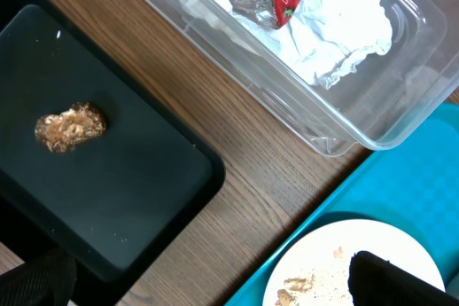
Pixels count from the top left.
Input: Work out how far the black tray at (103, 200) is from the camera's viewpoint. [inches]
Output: 11.7 in
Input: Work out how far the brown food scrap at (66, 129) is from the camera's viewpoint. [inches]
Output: 10.7 in
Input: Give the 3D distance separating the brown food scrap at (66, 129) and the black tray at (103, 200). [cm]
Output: 7.8 cm
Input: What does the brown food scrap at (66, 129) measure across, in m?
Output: 0.033 m
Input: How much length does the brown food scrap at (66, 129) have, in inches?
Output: 2.6 in
